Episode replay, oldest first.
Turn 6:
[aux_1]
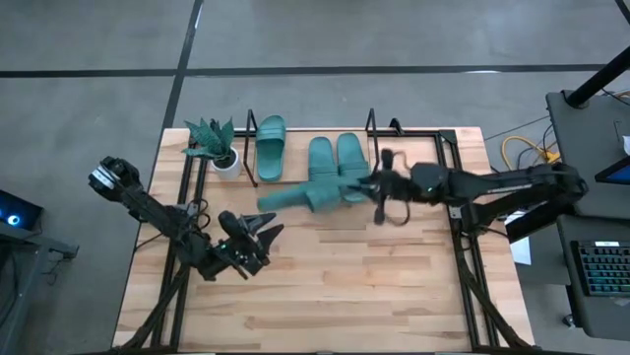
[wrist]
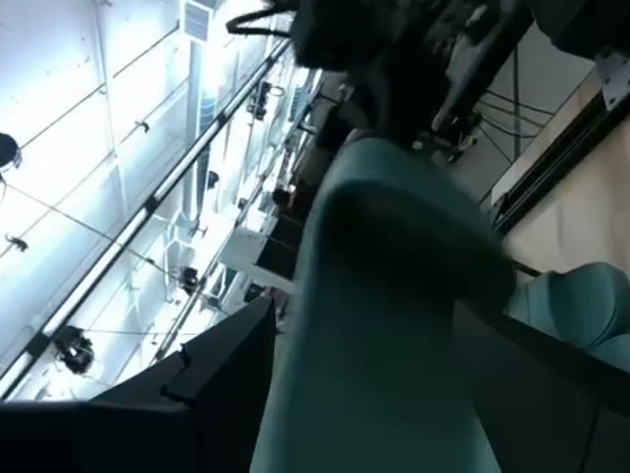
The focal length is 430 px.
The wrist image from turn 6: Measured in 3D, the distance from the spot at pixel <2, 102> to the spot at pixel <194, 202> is 250 centimeters.
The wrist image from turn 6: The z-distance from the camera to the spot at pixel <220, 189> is 499 centimeters.
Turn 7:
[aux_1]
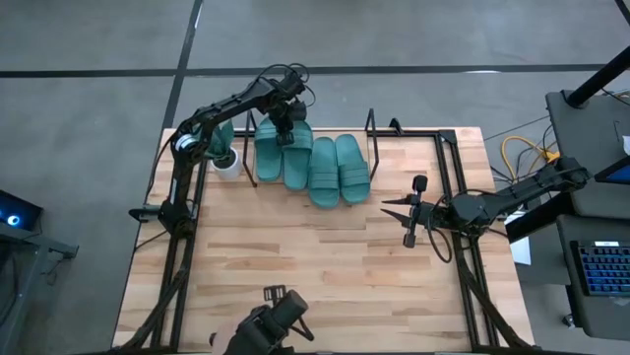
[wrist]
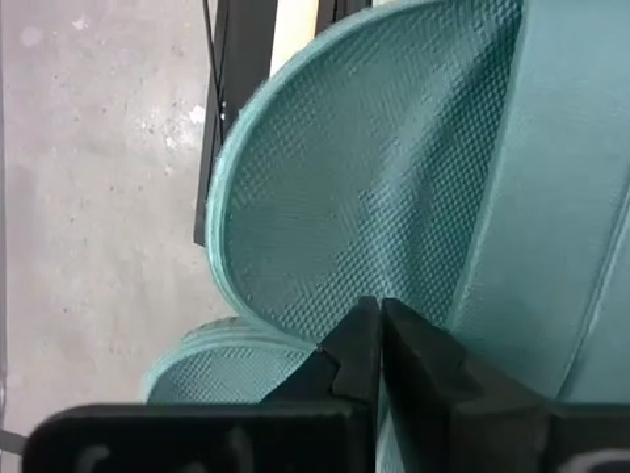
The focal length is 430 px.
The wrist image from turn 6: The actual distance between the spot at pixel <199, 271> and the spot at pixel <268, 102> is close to 210 centimeters.
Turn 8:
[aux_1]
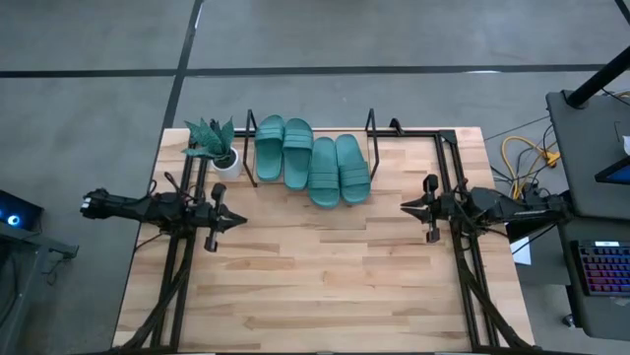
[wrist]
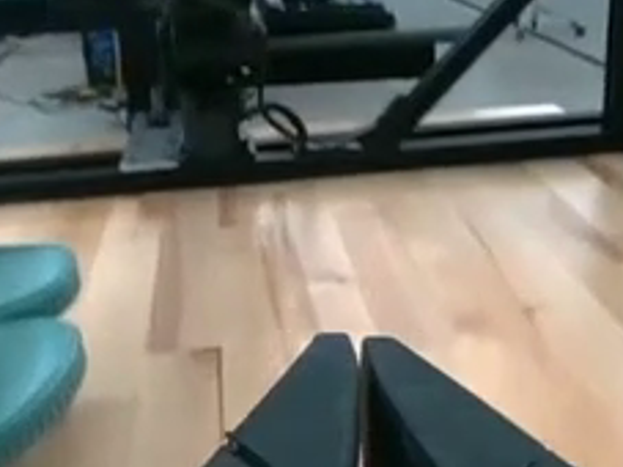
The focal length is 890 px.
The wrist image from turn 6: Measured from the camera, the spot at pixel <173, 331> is 497 centimeters away.
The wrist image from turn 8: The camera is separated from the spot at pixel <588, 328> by 47 centimeters.
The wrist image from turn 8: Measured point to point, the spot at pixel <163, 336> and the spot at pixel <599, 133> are 41 centimeters apart.
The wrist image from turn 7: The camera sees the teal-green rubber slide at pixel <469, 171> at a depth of 11 centimeters.
